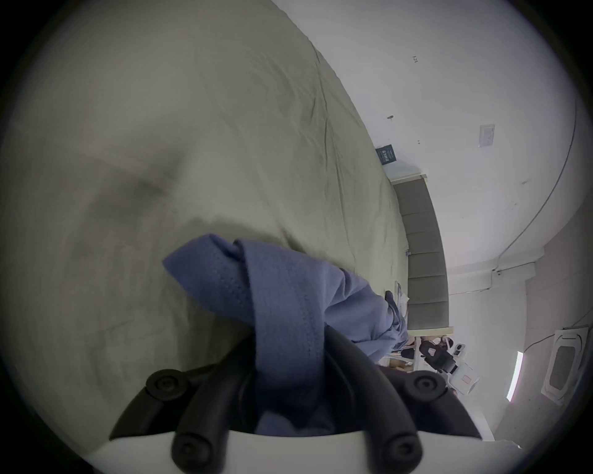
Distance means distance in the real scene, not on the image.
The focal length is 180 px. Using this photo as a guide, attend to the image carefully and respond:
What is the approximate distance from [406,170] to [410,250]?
2.315 ft

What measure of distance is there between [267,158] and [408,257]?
1183 millimetres

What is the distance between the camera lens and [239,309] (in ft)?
0.27

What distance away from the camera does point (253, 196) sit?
12.4 cm

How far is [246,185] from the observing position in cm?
12.0

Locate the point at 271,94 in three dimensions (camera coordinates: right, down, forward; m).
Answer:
(-0.029, -0.163, 0.156)

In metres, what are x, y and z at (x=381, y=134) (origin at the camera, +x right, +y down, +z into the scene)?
(0.589, -0.718, 0.984)

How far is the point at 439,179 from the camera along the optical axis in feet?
3.94

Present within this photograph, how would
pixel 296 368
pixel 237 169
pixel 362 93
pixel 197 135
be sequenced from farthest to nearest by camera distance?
pixel 362 93 → pixel 237 169 → pixel 197 135 → pixel 296 368

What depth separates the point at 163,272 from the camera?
6.9 centimetres

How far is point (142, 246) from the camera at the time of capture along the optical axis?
0.06 meters

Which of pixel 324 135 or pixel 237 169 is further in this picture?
pixel 324 135

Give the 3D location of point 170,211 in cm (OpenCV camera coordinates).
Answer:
(-6.6, -1.3, 7.5)

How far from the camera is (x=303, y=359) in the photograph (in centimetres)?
6.9

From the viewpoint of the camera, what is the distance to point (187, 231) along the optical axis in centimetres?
8.1

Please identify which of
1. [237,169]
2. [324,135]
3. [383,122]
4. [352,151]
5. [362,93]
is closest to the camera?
[237,169]

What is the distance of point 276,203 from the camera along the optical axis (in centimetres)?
14.4

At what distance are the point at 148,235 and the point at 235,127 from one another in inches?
4.02

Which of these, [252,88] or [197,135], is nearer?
[197,135]

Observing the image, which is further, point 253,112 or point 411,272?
point 411,272

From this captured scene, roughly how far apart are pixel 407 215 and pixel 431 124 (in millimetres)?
699

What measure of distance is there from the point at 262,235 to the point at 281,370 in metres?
0.09

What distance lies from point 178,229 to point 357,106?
3.903 ft
